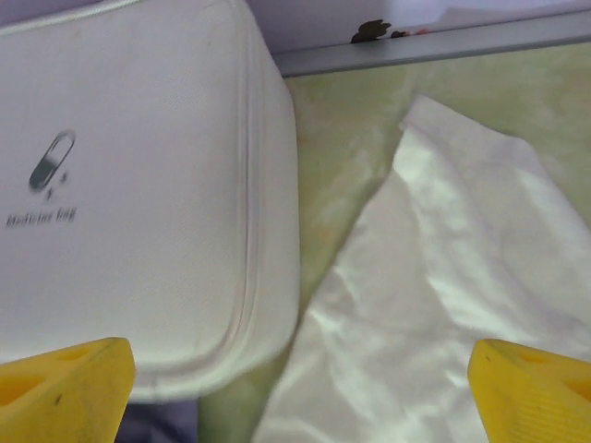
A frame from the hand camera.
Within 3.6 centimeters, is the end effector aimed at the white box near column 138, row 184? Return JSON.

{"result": false}

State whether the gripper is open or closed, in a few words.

The gripper is open.

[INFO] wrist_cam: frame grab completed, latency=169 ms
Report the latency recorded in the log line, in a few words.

169 ms

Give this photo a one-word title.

Medicine

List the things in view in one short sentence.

A white medicine bag, a crumpled white cloth, and two yellow gripper fingers are on or above a greenish surface.

